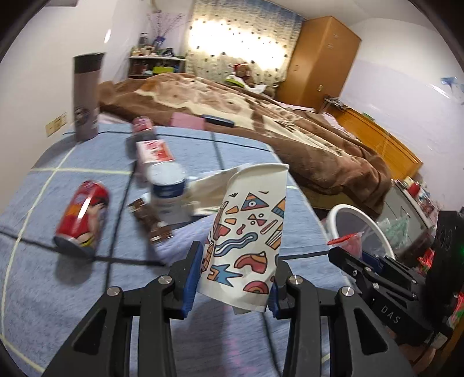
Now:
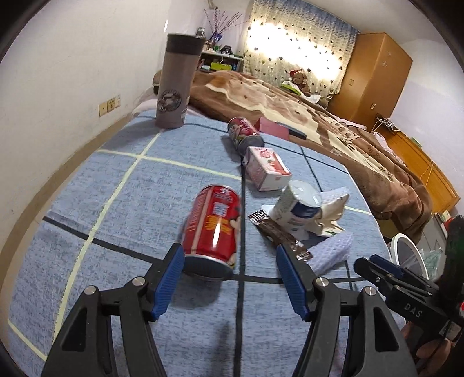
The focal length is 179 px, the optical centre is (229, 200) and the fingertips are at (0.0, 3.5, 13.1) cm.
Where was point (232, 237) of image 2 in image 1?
[85, 220]
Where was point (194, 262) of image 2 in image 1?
[60, 243]
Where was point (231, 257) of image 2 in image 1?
[80, 236]
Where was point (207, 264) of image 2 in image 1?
[67, 244]
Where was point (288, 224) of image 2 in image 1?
[156, 207]
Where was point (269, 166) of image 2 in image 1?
[152, 156]
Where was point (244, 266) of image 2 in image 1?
[114, 249]
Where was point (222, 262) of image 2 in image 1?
[72, 241]
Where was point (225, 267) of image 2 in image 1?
[77, 246]
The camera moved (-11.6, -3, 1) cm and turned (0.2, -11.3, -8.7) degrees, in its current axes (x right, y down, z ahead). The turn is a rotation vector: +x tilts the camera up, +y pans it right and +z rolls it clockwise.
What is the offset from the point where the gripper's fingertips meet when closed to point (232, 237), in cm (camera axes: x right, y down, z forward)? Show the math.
Match in image 1: (85, 220)
Lens distortion: too large to triangulate
Depth by eye ≈ 14.6 cm
Right of the camera = (x - centre x) * depth / focal length = (232 - 229) * 14.6 / 179 = 0.2 cm
Down from the camera = (y - centre y) * depth / focal length = (237 - 200) * 14.6 / 179 = 3.0 cm
From the fingertips = (right, down, depth) - fingertips = (0.2, 3.0, 14.6) - (0.0, 3.5, 13.1) = (0.2, -0.5, 1.5) cm
If I closed now, would that point be between the fingertips? no
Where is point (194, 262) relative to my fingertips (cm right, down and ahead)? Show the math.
Match in image 1: (60, 243)
Lens distortion: too large to triangulate
Depth by eye ≈ 13.0 cm
Right of the camera ≈ -2.7 cm
Down from the camera ≈ 4.8 cm
From the fingertips = (right, down, depth) - fingertips = (-2.7, 4.8, 13.0) - (0.0, 3.5, 13.1) = (-2.7, 1.3, -0.1) cm
If I closed now, would that point be between the fingertips? maybe
